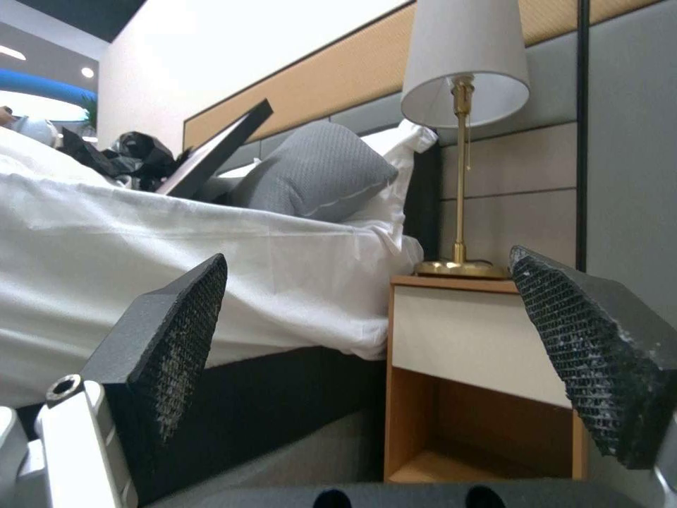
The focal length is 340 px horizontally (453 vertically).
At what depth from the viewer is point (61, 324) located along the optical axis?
1.284 ft

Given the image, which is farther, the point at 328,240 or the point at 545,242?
the point at 545,242

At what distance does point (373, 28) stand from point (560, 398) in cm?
100.3

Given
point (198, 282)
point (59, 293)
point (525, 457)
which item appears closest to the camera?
point (198, 282)

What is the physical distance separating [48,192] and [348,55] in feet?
3.409

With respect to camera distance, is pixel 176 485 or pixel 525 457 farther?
pixel 525 457

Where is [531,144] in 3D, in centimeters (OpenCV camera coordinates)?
(45.9, -19.3, 81.3)

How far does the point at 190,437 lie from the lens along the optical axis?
0.427 meters

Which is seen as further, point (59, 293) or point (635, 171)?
point (635, 171)

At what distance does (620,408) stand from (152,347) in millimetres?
109

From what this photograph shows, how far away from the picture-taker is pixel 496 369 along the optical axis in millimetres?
581

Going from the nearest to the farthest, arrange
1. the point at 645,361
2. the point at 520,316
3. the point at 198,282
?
the point at 645,361 < the point at 198,282 < the point at 520,316

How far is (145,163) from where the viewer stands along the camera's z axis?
107.3 cm

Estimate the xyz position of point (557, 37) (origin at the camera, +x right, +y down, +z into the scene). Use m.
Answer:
(0.498, -0.368, 0.773)

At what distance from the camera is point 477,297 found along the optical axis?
586 millimetres

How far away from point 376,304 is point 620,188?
540 mm

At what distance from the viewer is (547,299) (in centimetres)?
10.2

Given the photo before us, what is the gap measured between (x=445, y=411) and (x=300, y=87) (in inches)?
42.47

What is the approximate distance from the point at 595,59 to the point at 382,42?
0.616 metres

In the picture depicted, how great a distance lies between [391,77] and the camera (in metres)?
1.115

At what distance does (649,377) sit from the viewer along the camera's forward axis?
0.071 m

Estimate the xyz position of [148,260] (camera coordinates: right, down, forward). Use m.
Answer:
(-0.260, 0.009, 0.460)

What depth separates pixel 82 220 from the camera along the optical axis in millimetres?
418
